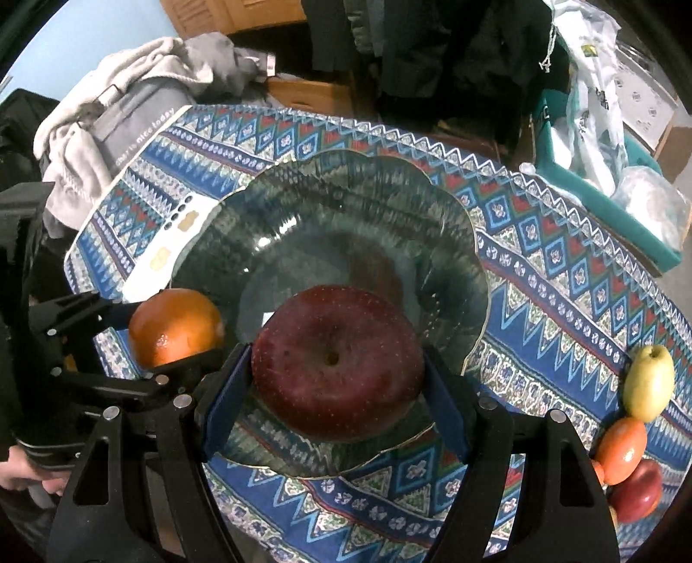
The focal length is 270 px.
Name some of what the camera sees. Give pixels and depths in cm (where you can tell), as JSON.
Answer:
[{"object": "big dark red apple", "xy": [337, 364], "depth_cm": 9.3}, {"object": "teal bin", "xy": [606, 173]}, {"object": "yellow-green apple", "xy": [649, 383]}, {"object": "orange", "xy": [175, 327], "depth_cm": 12.9}]

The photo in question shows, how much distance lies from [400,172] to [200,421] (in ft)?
0.62

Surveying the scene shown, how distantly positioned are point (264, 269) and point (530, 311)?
228mm

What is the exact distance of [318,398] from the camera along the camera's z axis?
88mm

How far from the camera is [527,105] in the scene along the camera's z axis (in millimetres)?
305

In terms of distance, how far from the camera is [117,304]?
0.14 metres

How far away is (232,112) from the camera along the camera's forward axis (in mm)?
332

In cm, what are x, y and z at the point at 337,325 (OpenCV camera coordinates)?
(0.1, 1.7, 10.0)

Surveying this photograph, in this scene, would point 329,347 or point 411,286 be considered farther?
point 411,286

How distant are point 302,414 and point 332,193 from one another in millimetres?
182

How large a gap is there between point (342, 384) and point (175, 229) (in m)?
0.29

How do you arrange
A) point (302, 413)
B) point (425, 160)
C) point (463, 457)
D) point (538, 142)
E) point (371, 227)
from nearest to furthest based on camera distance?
point (463, 457) → point (302, 413) → point (371, 227) → point (425, 160) → point (538, 142)

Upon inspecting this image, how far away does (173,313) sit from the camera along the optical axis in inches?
5.23

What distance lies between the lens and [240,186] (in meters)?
0.29

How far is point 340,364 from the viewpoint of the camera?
93 millimetres

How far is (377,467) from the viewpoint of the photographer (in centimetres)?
13.9

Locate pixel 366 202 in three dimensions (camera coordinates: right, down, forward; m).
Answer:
(0.025, -0.063, 0.210)
